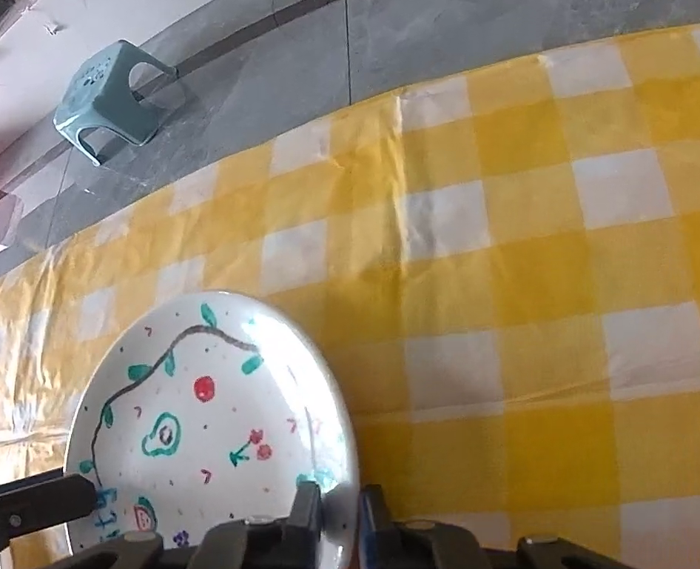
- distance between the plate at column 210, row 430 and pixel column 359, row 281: 7.6 centimetres
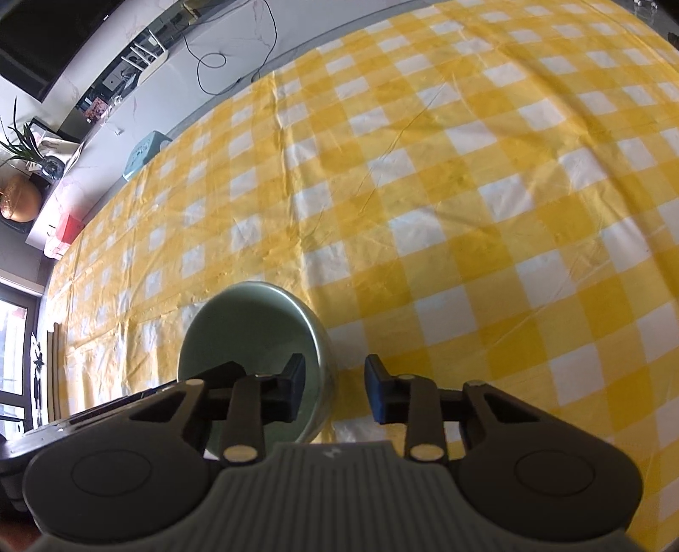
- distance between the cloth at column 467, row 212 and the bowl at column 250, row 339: 14.9 centimetres
